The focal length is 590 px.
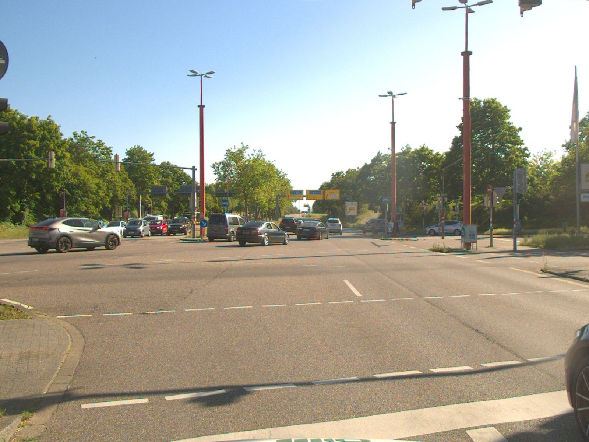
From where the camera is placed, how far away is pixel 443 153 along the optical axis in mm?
72267

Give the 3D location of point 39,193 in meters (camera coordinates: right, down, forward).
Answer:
(-33.17, -3.45, 77.35)

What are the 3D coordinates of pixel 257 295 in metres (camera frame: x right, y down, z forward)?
(-0.75, 1.46, 12.20)

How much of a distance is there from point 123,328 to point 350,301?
4.57 meters

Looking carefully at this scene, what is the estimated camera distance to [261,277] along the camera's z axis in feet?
52.1

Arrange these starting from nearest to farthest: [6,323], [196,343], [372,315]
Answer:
[196,343], [6,323], [372,315]

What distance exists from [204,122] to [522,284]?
1448 inches

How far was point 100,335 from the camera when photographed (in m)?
8.18

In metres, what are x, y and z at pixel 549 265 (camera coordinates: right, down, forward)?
(8.67, 1.44, 20.23)

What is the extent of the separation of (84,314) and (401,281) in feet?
27.1

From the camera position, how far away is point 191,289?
1320 centimetres

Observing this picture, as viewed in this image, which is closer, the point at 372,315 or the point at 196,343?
the point at 196,343

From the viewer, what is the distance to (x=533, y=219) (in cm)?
6570

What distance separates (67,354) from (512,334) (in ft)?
19.1

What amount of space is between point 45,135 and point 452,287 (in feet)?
194

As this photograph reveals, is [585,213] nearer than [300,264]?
No

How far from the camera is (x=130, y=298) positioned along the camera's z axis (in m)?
11.7

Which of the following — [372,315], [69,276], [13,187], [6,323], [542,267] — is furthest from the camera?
[13,187]

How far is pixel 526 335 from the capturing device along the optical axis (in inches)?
322

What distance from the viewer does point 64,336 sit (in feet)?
26.4

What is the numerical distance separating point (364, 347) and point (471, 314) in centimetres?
346

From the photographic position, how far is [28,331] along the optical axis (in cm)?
847
